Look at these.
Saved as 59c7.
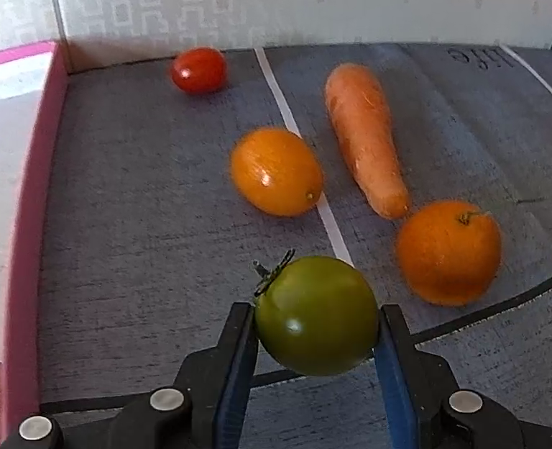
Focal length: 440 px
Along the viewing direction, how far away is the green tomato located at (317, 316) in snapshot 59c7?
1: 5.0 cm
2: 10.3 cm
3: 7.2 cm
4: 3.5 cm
2: 10.3 cm
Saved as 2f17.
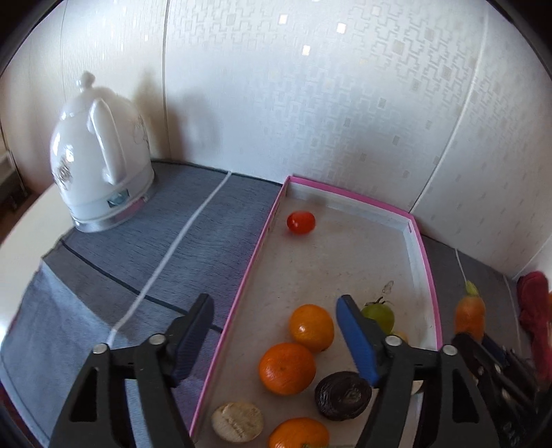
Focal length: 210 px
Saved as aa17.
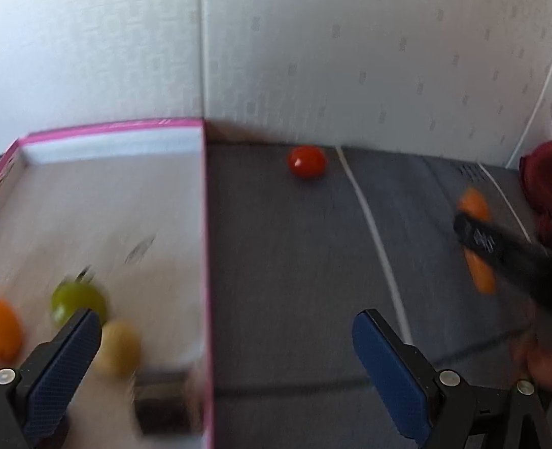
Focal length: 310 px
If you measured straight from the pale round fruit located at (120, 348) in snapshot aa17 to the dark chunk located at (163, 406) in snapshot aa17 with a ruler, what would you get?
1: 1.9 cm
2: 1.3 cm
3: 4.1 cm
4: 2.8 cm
3: 4.1 cm
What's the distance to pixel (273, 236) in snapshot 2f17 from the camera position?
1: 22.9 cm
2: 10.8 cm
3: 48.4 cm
1: 22.9 cm
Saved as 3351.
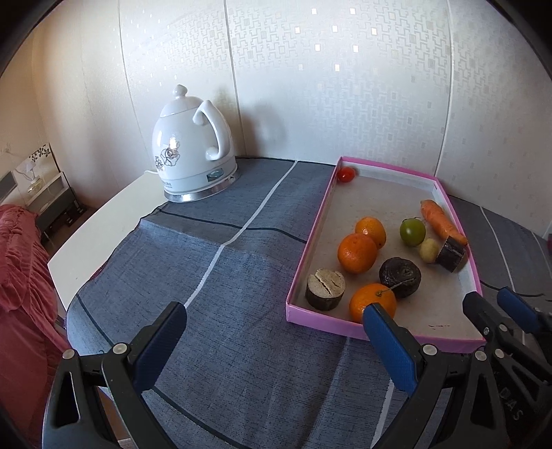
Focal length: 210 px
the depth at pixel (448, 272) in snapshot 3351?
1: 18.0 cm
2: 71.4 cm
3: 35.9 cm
1: 18.0 cm
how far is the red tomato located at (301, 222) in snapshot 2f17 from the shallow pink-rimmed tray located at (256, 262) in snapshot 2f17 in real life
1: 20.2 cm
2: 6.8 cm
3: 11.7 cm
2: 6.8 cm
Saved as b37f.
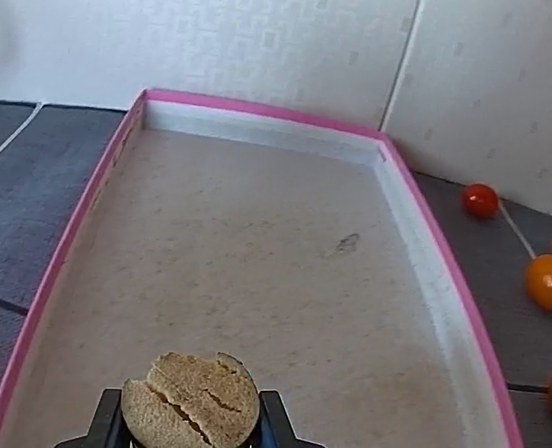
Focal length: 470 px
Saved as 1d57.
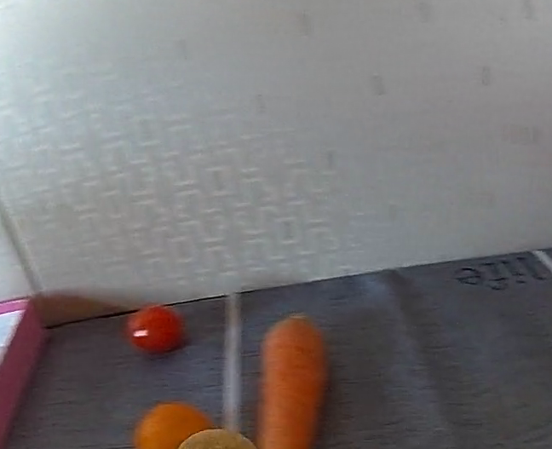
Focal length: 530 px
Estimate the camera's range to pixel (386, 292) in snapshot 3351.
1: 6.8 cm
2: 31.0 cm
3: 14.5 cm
3: 14.5 cm
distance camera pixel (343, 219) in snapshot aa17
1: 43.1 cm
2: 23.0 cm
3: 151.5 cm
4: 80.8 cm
2: 23.0 cm
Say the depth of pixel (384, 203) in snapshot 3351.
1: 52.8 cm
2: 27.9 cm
2: 27.9 cm
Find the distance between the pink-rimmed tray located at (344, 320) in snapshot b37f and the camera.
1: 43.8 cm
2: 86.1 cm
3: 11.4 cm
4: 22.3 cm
4: 22.3 cm
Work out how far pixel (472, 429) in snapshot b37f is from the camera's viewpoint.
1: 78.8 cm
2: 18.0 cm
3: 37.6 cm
2: 18.0 cm
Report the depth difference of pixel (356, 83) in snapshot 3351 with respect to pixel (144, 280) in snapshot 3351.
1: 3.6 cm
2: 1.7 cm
1: 3.6 cm
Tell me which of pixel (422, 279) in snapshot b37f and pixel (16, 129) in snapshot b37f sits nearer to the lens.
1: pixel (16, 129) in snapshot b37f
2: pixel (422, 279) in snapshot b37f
2: pixel (422, 279) in snapshot b37f
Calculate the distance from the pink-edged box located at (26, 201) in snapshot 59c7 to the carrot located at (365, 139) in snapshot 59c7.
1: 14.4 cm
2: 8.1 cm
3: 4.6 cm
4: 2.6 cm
1: 14.4 cm
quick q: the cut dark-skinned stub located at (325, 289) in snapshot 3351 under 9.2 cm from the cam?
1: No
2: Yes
1: No
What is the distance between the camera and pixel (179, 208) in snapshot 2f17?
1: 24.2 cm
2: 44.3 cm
1: 24.2 cm
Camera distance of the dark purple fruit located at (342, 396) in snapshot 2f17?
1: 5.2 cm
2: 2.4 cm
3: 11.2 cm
3: 11.2 cm
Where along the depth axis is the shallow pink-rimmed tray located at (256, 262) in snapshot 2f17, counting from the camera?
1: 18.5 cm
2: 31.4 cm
1: 18.5 cm
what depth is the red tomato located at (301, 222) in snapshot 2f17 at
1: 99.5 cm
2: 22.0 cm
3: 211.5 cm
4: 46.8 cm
2: 22.0 cm
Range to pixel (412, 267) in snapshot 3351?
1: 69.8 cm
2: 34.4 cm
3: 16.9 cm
3: 16.9 cm
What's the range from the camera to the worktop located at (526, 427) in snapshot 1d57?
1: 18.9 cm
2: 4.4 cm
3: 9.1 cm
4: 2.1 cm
1: 18.9 cm
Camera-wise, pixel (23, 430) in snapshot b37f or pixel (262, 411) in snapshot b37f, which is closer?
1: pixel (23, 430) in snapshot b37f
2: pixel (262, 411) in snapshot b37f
2: pixel (262, 411) in snapshot b37f
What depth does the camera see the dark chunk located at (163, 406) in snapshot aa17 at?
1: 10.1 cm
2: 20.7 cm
1: 10.1 cm
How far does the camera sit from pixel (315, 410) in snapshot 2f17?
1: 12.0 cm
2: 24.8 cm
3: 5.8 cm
1: 12.0 cm
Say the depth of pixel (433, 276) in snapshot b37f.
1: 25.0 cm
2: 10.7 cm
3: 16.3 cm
1: 25.0 cm
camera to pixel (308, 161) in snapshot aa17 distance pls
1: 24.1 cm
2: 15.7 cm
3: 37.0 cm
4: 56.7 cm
1: 24.1 cm
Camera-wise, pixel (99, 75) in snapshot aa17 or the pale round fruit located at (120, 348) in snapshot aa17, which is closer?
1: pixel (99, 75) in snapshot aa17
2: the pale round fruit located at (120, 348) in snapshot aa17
2: the pale round fruit located at (120, 348) in snapshot aa17
